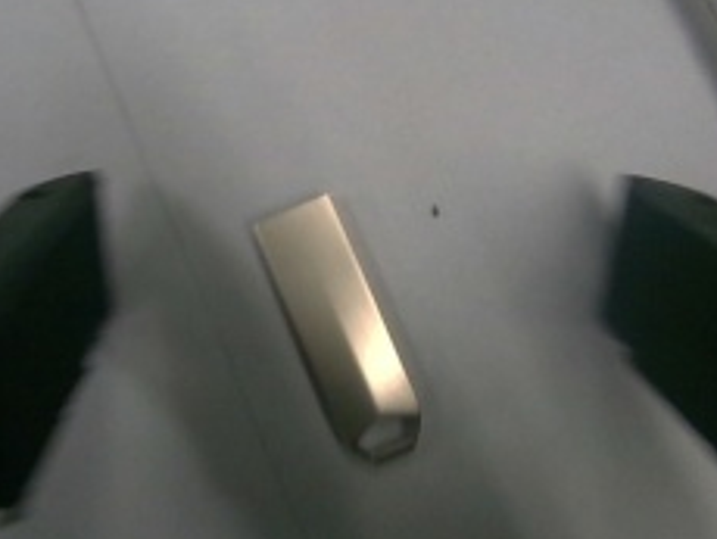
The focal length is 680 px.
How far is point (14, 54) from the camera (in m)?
0.107
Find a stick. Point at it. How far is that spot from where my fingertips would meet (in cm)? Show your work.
Where the fingertips would meet: at (348, 222), depth ~ 11.2 cm
Stick: at (341, 322), depth ~ 10.0 cm
Ahead = object depth - fingertip depth = 10.0 - 11.2 = -1.2 cm
Right of the fingertips ~ -0.2 cm
Down from the fingertips ~ 1.4 cm
Straight-line distance = sqrt(ahead**2 + right**2 + down**2) = sqrt((-1.2)**2 + (-0.2)**2 + 1.4**2) = 1.9 cm
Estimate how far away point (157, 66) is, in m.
0.107
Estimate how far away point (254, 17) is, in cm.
10.8
